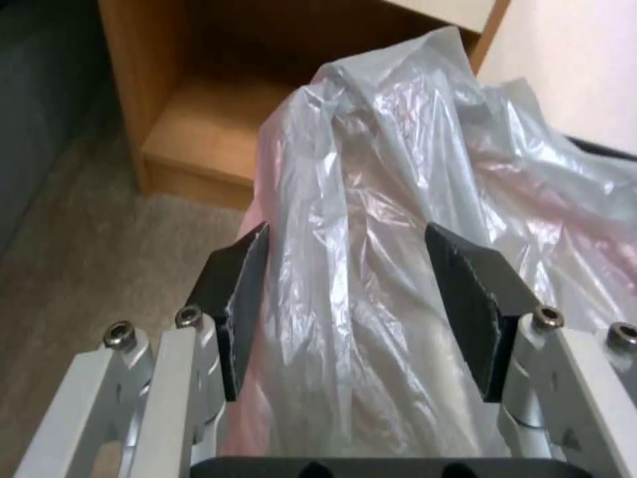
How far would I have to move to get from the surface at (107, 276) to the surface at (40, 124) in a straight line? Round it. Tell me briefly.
About 18 cm, straight-line.
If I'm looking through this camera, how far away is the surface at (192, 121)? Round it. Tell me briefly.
It's roughly 48 cm from the lens.
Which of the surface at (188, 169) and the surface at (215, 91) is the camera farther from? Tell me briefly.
The surface at (215, 91), I'd say.
